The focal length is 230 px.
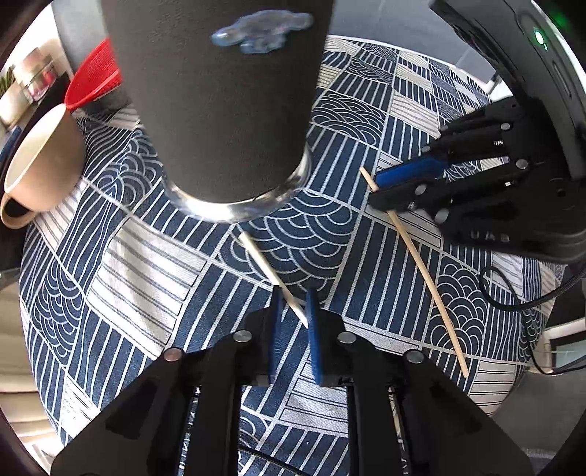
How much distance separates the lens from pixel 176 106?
6.6 centimetres

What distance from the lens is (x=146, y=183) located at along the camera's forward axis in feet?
0.47

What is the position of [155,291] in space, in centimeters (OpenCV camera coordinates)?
(-8.5, 3.3, 11.9)

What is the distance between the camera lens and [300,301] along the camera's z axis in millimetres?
129

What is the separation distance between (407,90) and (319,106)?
172mm

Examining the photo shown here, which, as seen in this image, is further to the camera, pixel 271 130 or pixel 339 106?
pixel 339 106

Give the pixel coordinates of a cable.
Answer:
(512, 293)

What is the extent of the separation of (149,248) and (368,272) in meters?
0.15

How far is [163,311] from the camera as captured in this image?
116 mm

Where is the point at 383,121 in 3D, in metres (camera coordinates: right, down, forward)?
(0.096, -0.124, 0.203)

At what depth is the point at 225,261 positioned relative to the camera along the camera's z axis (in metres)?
0.13

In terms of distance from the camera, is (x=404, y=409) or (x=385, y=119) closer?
(x=404, y=409)

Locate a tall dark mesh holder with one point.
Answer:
[219, 91]

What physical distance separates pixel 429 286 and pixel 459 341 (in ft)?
0.18

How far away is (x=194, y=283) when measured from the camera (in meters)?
0.12

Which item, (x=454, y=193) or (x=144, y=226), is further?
(x=144, y=226)

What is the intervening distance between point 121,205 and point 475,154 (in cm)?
24.7

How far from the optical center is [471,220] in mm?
77

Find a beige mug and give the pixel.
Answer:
[40, 165]

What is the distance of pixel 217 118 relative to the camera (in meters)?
0.07
